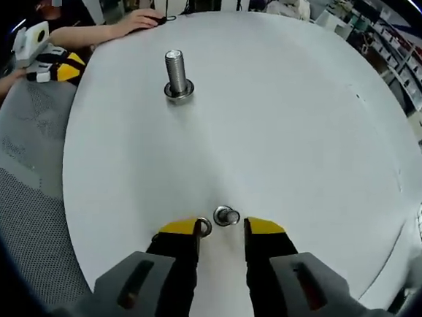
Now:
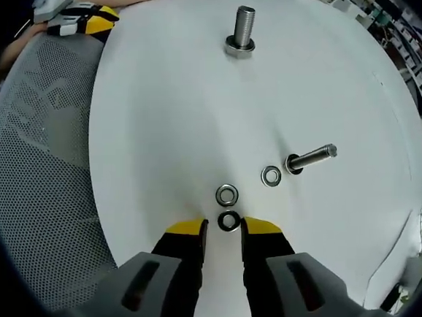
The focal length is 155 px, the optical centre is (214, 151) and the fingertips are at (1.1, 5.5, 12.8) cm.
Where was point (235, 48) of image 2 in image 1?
[173, 96]
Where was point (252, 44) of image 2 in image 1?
[190, 87]
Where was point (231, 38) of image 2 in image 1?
[169, 85]
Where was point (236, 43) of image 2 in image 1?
[173, 90]
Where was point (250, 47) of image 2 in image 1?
[188, 91]
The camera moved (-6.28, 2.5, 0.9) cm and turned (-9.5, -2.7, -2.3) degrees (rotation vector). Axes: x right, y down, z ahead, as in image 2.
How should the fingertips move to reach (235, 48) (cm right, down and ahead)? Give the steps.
Same point in image 1: (173, 96)
Lens distortion: too large to triangulate
Estimated depth ≈ 15.2 cm
Right of the camera ≈ 2.4 cm
Down from the camera ≈ -12.1 cm
Offset = (right, down, depth) - fingertips = (2.4, -12.1, 15.2) - (1.1, 5.5, 12.8) = (1.3, -17.6, 2.4) cm
Between the fingers? no
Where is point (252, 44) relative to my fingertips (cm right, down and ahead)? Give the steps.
Same point in image 1: (190, 87)
Lens distortion: too large to triangulate
Estimated depth ≈ 15.3 cm
Right of the camera ≈ 4.6 cm
Down from the camera ≈ -13.1 cm
Offset = (right, down, depth) - fingertips = (4.6, -13.1, 15.3) - (1.1, 5.5, 12.8) = (3.5, -18.6, 2.5) cm
Between the fingers? no
